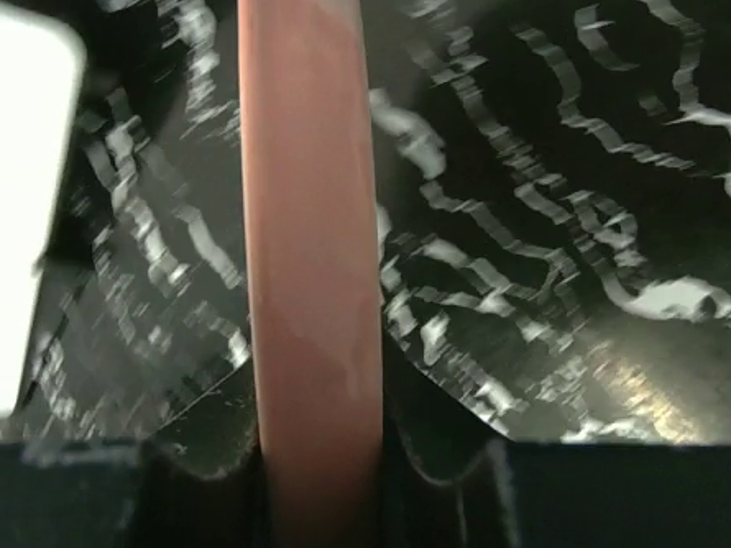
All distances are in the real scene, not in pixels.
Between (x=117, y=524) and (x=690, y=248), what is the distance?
0.23m

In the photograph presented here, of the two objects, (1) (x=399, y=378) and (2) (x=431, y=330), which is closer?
(1) (x=399, y=378)

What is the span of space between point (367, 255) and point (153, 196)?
35.2 centimetres

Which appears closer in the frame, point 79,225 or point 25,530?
point 25,530

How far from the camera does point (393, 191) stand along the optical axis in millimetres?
295

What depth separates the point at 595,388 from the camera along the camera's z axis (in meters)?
0.26

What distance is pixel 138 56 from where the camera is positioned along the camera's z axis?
376mm

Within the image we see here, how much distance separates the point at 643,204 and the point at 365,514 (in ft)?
0.64

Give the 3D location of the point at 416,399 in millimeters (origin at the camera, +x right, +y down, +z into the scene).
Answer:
(7, 18, 94)

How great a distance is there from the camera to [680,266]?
23.3 cm

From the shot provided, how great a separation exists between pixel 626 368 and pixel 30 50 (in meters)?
0.33

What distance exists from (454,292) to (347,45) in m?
0.22

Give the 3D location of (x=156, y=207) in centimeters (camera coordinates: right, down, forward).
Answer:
(-13.1, -4.2, 39.8)

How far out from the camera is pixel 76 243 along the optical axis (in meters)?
0.46

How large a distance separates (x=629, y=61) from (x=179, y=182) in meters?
0.26

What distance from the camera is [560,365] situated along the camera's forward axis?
0.879ft

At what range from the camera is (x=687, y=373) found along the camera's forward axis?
0.789 feet

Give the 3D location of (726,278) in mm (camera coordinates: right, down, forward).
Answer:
(124, 1, 225)

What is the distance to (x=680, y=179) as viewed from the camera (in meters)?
0.23

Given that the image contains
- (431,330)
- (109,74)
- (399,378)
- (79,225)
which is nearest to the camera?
(399,378)

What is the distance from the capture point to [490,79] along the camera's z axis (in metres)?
0.26

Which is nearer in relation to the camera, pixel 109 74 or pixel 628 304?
pixel 628 304

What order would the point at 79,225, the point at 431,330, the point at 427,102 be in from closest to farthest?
the point at 427,102, the point at 431,330, the point at 79,225
